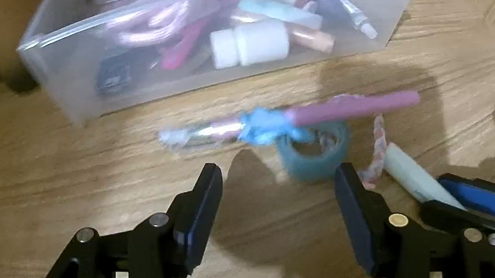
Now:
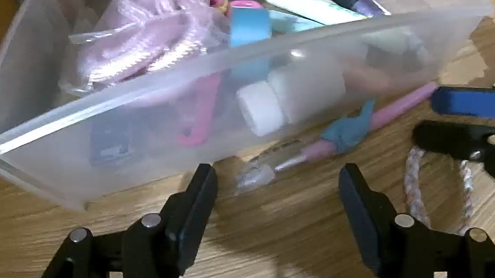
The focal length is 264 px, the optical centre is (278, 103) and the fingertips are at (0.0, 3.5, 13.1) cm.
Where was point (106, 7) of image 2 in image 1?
out of view
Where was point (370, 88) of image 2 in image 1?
[314, 47]
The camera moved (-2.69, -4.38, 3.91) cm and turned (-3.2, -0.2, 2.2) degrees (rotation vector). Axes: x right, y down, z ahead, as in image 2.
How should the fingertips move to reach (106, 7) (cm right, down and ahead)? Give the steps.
Match in image 1: out of view, so can't triangulate
Estimated depth ≈ 17.6 cm
Right of the camera ≈ -14.5 cm
Down from the camera ≈ -8.1 cm
From the fingertips = (right, down, depth) − fingertips = (-14.5, -8.1, 17.6) − (0.0, 3.5, 13.1) = (-14.5, -11.6, 4.5) cm
Between the fingers? no
